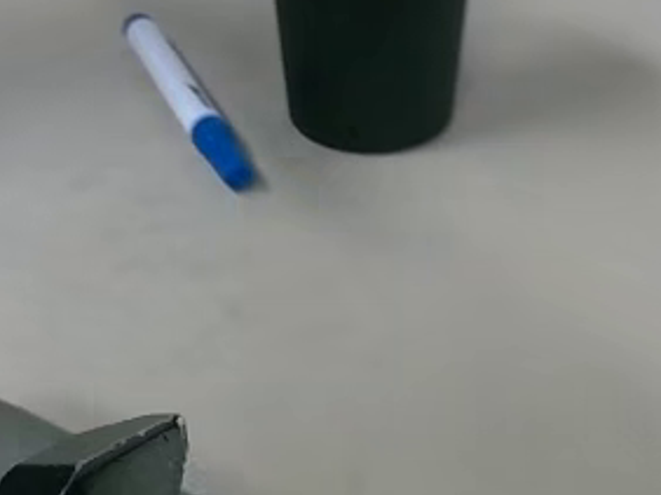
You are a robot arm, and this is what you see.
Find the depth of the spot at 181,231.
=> It's roughly 27.9 centimetres from the lens.
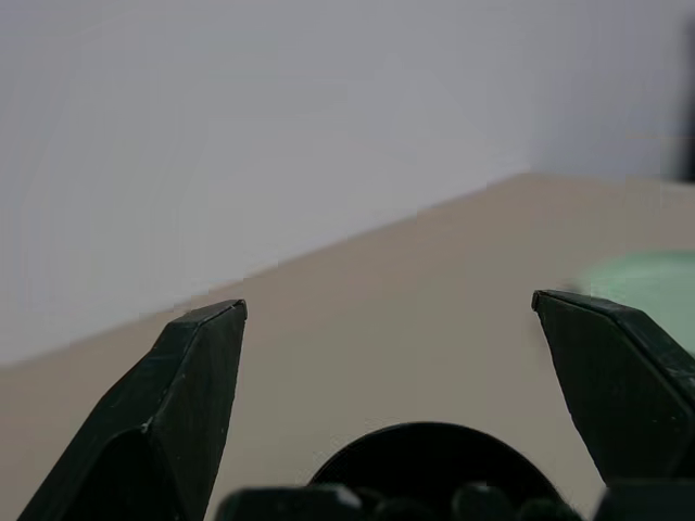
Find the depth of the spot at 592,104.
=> It's roughly 86.1 centimetres from the lens.
